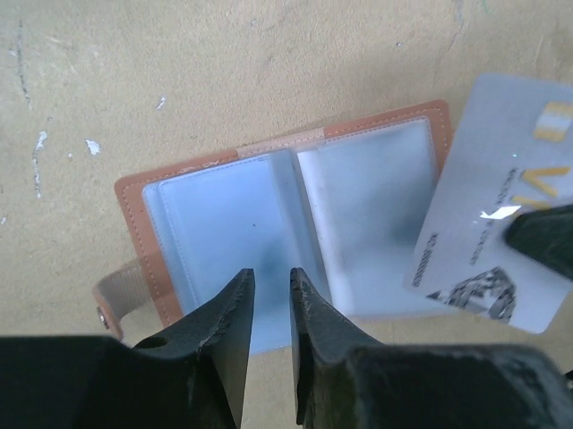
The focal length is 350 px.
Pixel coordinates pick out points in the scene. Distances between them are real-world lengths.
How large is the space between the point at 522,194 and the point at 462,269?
0.04 m

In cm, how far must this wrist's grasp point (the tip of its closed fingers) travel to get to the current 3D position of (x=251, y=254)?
2.9

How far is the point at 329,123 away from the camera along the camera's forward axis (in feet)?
0.56

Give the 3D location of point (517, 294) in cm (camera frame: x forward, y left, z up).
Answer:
(13.0, -8.5, -2.9)

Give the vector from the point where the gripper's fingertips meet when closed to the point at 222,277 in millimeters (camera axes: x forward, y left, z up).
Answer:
(27, 26, -5)

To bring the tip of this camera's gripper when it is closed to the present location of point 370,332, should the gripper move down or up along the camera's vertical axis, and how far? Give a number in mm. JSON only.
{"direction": "down", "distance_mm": 40}

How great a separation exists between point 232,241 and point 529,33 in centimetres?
18.5

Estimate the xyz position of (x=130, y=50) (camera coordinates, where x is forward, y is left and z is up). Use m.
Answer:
(0.153, 0.071, 0.074)

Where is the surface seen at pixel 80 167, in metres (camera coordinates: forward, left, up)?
(0.158, 0.097, 0.023)

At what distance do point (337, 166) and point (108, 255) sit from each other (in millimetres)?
119

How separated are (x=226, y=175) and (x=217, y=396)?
4.50 inches

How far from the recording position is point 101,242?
16.6 centimetres

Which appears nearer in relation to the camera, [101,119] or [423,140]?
[101,119]

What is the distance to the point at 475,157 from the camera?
0.12 meters

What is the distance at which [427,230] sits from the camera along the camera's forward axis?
0.14 meters

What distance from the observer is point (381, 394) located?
0.03 metres

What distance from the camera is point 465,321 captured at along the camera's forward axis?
203mm

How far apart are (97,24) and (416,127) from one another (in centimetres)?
15.5

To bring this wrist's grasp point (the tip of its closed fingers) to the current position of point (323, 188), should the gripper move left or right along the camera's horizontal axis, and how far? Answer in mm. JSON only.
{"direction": "right", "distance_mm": 24}

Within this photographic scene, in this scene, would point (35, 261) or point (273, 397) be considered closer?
point (35, 261)

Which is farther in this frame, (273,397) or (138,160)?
(273,397)

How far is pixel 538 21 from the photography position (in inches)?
6.95

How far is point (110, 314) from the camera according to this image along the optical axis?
17.2cm

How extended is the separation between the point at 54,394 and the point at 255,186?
5.56 inches

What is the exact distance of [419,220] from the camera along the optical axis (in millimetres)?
176
